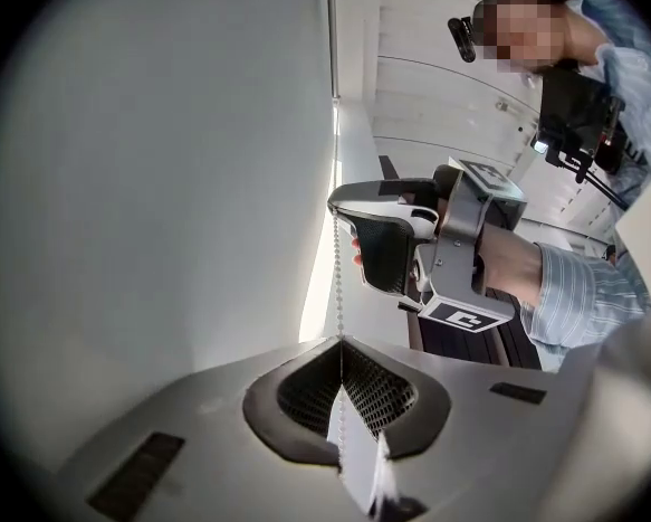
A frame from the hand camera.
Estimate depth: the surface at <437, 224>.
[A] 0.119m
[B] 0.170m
A
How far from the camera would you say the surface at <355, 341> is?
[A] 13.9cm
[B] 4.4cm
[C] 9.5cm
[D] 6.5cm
C
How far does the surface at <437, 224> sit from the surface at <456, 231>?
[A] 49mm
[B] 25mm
B
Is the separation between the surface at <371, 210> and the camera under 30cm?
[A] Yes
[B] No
A
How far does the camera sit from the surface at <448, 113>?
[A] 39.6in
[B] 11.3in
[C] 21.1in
A
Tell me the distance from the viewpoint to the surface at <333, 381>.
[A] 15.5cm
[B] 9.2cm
B
